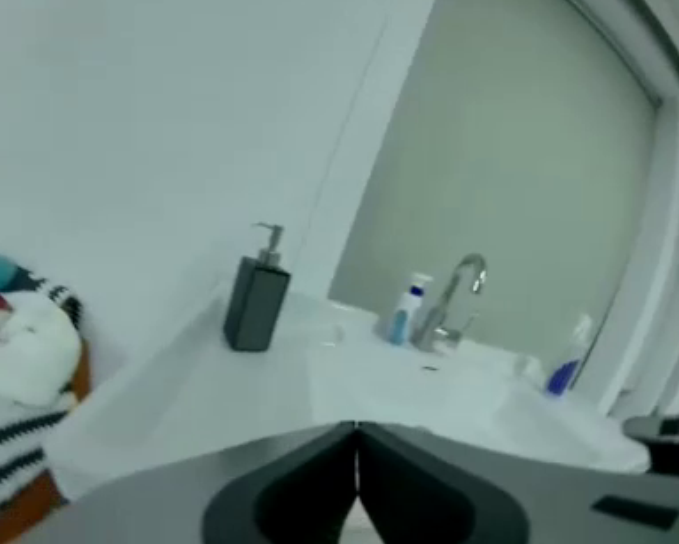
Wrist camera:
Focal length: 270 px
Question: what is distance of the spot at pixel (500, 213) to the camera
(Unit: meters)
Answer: That's 0.875 meters.

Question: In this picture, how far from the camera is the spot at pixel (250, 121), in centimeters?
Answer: Around 55.8 centimeters.

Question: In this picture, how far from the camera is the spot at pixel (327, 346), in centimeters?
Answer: Roughly 51.8 centimeters from the viewpoint.

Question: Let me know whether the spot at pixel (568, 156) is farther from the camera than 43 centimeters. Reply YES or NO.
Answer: YES

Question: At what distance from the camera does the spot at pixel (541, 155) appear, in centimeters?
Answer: Close to 85.0 centimeters.

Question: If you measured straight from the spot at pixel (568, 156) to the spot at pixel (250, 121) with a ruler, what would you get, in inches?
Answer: About 47.4 inches.

